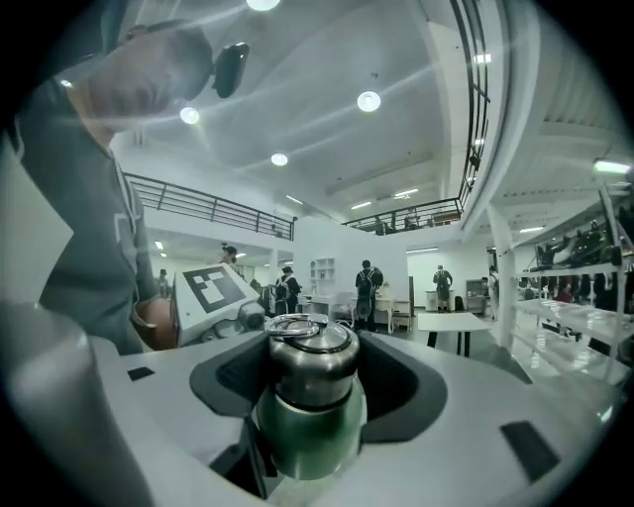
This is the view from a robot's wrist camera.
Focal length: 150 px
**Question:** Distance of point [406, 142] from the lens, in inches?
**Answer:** 153.0 inches or so.

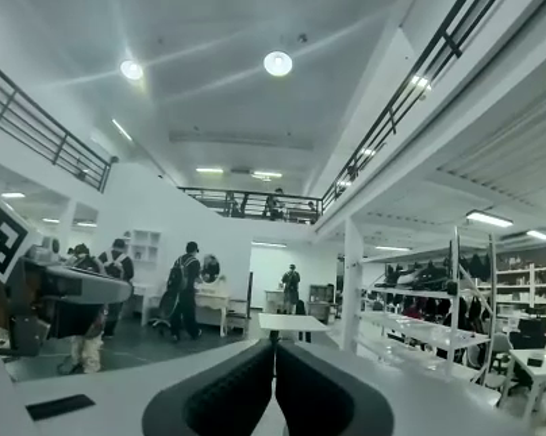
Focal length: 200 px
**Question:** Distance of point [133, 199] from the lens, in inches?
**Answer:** 170.9 inches or so.

